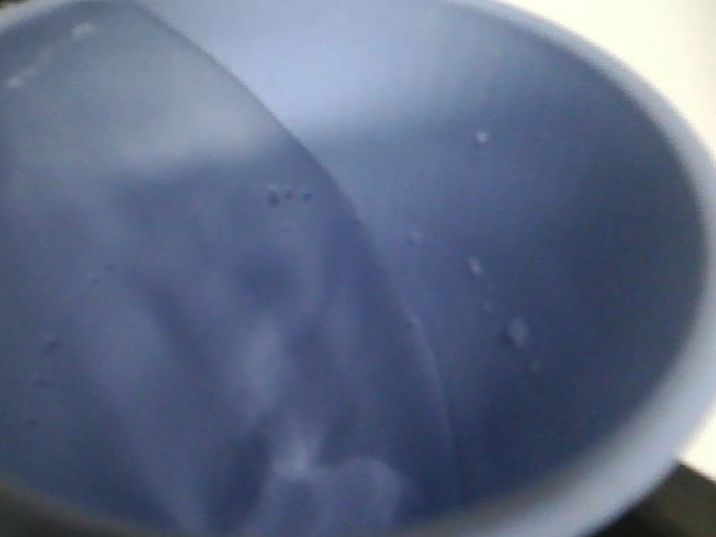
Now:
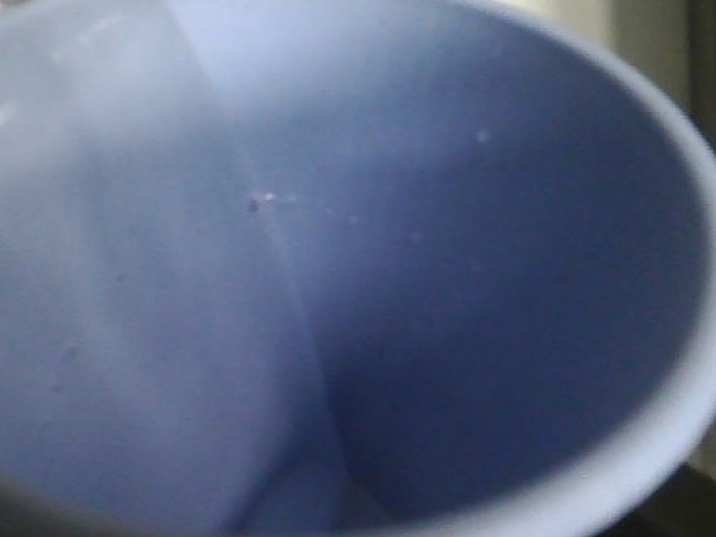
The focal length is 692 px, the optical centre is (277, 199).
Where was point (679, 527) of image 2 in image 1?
on the gripper
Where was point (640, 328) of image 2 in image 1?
on the gripper
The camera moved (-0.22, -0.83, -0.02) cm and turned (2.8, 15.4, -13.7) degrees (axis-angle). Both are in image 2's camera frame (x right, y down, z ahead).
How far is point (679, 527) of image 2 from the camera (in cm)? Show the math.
Match in image 1: it moves with the camera, so can't triangulate
Estimated depth ≈ 6.2 cm
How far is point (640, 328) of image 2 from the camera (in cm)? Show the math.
Match in image 1: it moves with the camera, so can't triangulate
Estimated depth ≈ 7.0 cm
